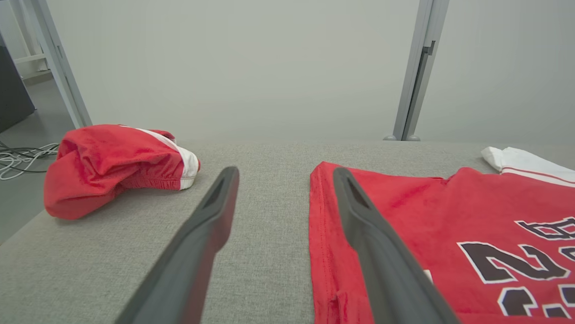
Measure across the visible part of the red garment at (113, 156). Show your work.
True span ≈ 8.2 cm
Opposite edges: (105, 124), (123, 190)
Span in pixels = √((123 - 105)² + (190 - 124)²) = 68 px
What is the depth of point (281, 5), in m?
0.588
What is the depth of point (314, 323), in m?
0.178
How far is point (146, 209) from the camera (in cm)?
29.0
